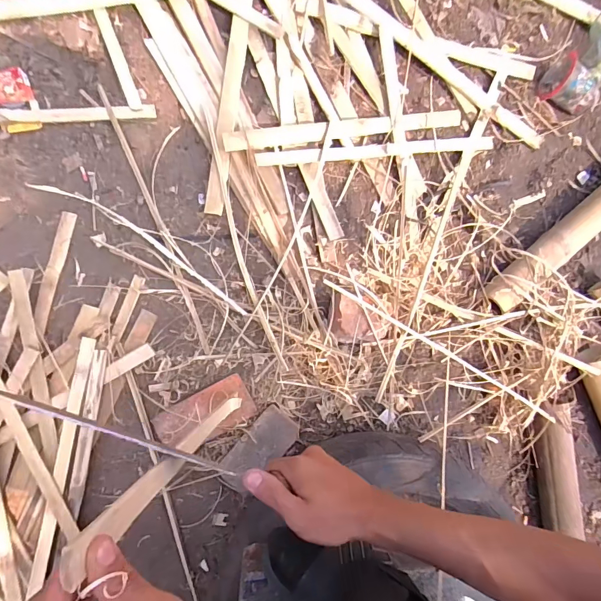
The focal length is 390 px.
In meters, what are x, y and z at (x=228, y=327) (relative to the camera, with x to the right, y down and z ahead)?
(-0.138, 0.055, 0.781)

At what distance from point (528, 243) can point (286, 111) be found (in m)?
0.592

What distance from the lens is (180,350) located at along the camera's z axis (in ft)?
2.532

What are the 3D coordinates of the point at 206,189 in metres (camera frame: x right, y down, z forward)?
(-0.179, -0.213, 0.807)

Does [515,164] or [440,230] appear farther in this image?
[515,164]

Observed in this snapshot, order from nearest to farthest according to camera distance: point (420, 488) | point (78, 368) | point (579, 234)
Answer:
point (420, 488), point (78, 368), point (579, 234)

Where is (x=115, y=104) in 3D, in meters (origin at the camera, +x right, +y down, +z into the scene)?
(-0.342, -0.363, 0.808)

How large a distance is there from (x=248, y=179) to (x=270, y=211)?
0.071m

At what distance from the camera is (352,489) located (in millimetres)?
350

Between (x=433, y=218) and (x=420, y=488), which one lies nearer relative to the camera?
(x=420, y=488)

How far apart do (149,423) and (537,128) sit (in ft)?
3.349

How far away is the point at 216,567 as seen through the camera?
2.392 ft

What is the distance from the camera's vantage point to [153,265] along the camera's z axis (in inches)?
30.90

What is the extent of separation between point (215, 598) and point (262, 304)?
0.568 metres

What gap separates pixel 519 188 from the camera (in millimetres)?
862

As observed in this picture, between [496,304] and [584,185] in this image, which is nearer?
[496,304]

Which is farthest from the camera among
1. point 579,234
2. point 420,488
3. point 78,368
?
point 579,234

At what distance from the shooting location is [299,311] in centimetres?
76.5

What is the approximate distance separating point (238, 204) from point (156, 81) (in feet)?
0.913

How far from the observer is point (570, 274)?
32.49 inches

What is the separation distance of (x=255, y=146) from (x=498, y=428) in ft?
2.465

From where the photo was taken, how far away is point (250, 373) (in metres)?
0.780

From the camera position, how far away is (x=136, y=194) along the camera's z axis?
2.628 ft
